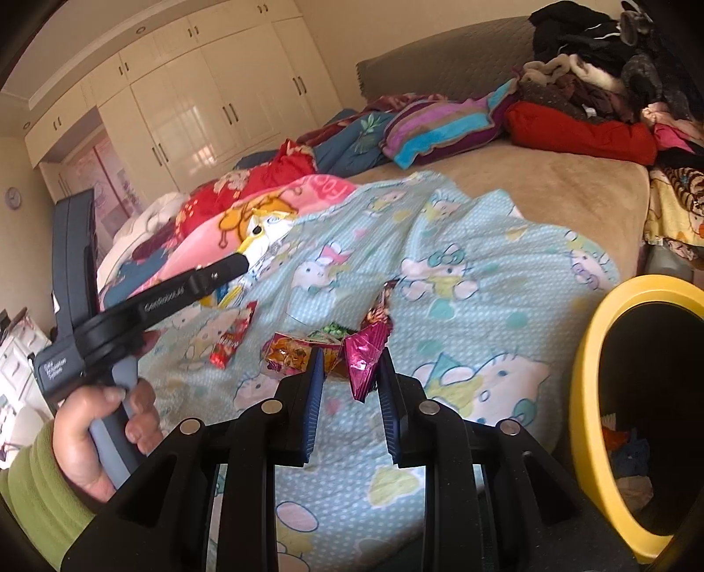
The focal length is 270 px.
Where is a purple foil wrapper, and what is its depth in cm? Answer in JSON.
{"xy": [365, 346], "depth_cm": 10.9}
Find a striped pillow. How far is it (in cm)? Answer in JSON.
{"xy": [429, 132], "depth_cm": 64.3}
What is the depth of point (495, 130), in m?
0.647
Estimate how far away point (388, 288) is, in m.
0.303
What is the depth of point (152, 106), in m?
1.607
